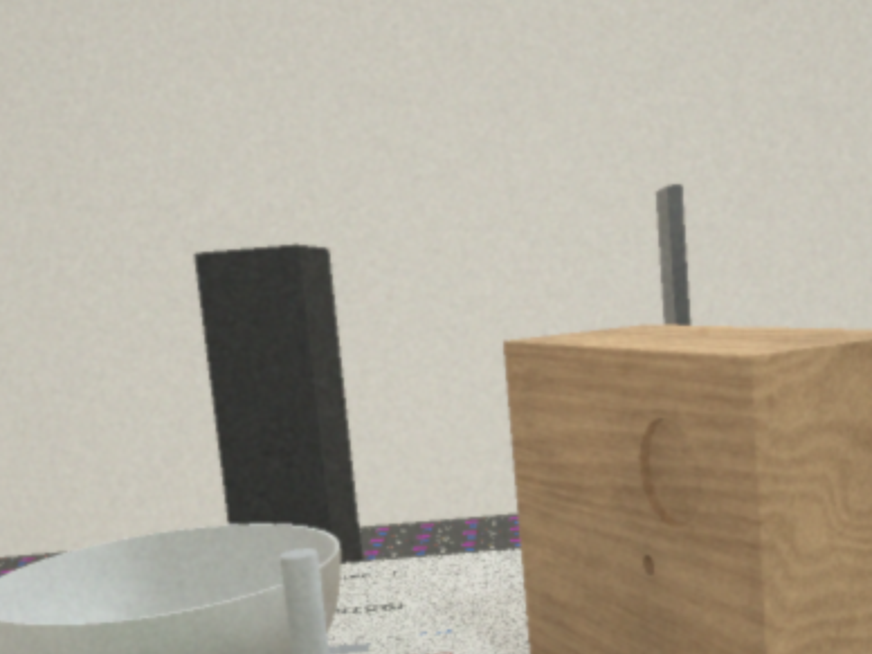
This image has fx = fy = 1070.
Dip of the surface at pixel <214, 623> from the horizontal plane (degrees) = 87
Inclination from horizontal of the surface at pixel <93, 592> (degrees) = 75
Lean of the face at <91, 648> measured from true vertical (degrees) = 5
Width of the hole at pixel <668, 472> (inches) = 1.5
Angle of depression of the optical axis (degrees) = 3
